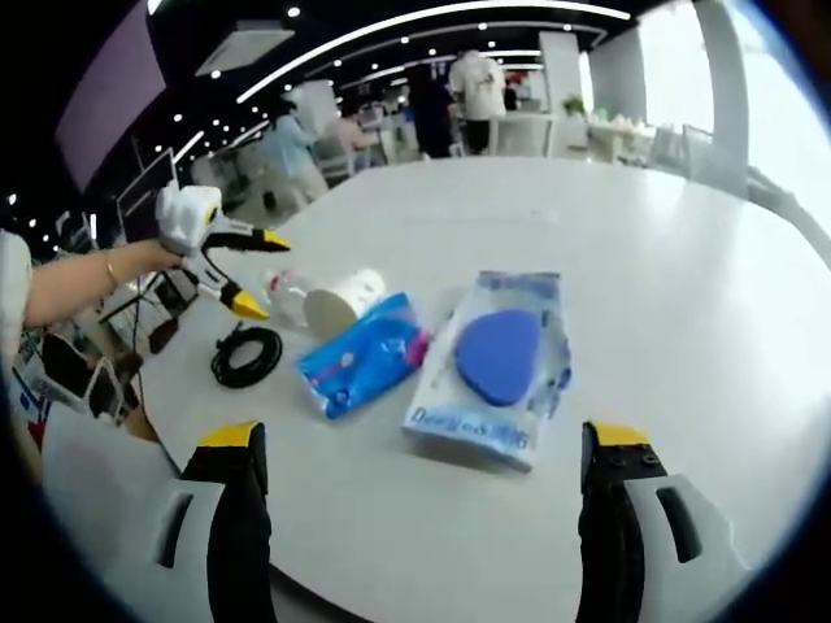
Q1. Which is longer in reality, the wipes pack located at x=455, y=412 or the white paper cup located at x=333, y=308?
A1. The wipes pack

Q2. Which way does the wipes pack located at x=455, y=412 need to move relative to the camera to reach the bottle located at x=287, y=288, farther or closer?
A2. Farther

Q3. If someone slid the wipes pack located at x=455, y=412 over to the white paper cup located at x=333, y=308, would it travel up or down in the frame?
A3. Up

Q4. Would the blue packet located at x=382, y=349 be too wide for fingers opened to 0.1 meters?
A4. No

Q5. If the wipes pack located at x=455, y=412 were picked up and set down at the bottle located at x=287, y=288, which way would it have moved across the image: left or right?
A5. Left

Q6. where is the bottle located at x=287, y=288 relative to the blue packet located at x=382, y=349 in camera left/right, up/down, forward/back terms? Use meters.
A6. 0.136 meters left, 0.064 meters up, 0.072 meters forward

